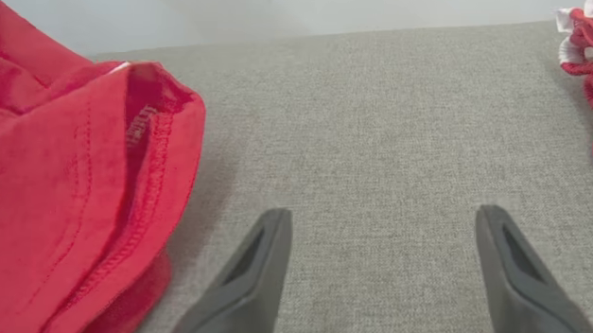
The range from the camera to point <465, 257> is 16.1 cm.
A string stretched from point <138, 219> to point <433, 329> would measure 11.1 cm.
Seen from the camera, point <144, 288> lies at a depth of 16.5 cm.
